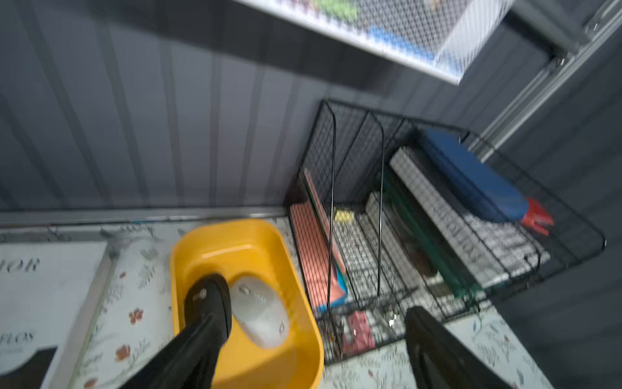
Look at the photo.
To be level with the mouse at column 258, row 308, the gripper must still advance 14.4 centimetres.
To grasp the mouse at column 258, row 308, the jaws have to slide left.
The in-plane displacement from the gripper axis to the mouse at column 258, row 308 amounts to 7.4 centimetres to the left and 18.6 centimetres down.
